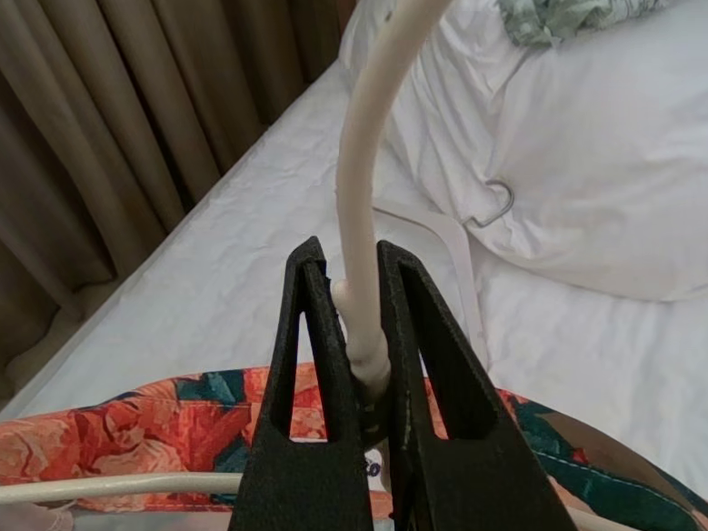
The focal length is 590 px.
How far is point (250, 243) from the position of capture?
1.090m

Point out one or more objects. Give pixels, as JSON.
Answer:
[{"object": "hanger", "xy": [359, 180]}]

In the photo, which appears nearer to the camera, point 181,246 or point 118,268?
point 181,246

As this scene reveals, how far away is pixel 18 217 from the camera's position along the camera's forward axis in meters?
1.520

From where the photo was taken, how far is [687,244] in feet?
2.791

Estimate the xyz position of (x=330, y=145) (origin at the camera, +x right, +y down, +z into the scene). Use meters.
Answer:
(-0.051, -0.250, 1.230)

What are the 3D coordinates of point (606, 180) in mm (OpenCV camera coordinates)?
(358, -120, 858)

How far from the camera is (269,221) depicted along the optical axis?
112.1 cm

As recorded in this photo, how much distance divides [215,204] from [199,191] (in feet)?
2.234

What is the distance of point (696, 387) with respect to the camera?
0.822 meters

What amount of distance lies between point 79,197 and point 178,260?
0.771 m

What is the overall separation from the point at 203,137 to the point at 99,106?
12.77 inches

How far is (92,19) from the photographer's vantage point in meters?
1.406

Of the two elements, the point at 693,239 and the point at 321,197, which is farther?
the point at 321,197

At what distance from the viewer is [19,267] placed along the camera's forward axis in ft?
5.143

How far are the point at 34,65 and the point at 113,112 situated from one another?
0.806ft

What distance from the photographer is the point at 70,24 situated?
138.4 cm

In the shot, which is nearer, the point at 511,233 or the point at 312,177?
the point at 511,233
